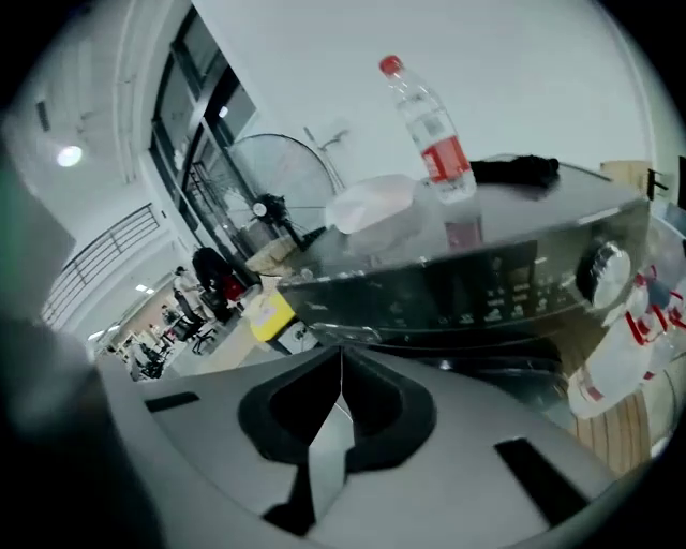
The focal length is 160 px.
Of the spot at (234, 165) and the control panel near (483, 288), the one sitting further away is the spot at (234, 165).
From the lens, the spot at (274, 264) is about 1.22 metres away.
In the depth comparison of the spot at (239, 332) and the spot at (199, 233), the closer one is the spot at (239, 332).
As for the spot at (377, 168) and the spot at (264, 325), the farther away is the spot at (264, 325).
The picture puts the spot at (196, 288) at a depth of 3.02 metres.
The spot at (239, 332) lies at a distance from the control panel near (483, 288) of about 2.90 metres.
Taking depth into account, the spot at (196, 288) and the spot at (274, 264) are 3.42 metres apart.
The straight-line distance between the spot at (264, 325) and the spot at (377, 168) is 1.02 metres.
